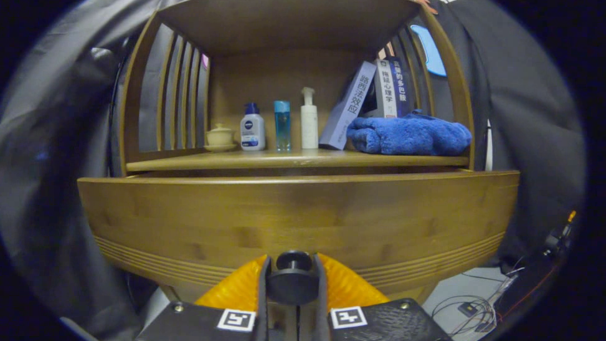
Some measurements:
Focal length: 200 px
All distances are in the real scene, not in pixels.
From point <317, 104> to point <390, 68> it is 10 inches.
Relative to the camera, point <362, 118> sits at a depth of 14 inches.
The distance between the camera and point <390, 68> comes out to 15 inches.
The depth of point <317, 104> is 22 inches.
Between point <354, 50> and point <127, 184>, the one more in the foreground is point <127, 184>.
